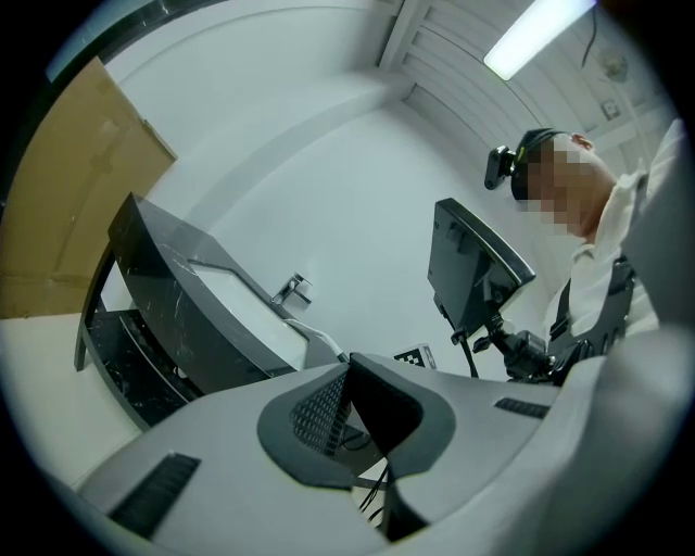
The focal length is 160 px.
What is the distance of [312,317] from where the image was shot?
757mm

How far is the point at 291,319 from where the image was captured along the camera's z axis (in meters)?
0.657

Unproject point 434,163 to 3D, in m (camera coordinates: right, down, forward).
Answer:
(0.623, -0.824, 0.980)

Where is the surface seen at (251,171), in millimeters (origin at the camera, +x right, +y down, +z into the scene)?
(-462, -496, 628)

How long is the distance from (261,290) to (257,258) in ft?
0.530

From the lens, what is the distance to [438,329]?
2.882ft

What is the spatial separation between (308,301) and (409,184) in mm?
910

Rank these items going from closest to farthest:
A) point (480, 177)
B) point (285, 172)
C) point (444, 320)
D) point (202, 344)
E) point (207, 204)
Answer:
point (202, 344) < point (207, 204) < point (285, 172) < point (444, 320) < point (480, 177)

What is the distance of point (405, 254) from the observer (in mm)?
868

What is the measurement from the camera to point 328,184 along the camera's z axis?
0.809 m

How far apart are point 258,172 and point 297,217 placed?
1.010 ft

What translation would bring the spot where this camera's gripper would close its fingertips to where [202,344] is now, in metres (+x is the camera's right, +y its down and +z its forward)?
(-0.285, 0.077, 0.126)

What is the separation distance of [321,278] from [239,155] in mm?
680

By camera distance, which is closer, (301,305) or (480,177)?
(301,305)

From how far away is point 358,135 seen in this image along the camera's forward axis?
871mm

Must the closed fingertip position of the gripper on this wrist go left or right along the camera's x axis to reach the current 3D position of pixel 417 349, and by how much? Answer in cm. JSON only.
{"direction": "right", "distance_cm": 11.8}

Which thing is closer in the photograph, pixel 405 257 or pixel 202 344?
pixel 202 344

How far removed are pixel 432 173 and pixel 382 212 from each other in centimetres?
55.1

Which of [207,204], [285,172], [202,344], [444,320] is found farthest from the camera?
[444,320]

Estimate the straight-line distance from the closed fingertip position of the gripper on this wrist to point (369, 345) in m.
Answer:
0.757

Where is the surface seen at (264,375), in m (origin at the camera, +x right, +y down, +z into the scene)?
(-0.155, 0.181, 0.254)

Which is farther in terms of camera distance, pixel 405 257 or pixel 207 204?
pixel 405 257

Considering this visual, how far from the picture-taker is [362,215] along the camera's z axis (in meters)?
0.834

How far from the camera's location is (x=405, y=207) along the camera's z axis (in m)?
0.892

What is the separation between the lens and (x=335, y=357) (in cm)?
64.5

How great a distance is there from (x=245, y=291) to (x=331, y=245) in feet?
1.439

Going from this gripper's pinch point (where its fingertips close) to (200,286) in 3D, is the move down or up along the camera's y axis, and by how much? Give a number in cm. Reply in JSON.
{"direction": "up", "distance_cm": 3.1}
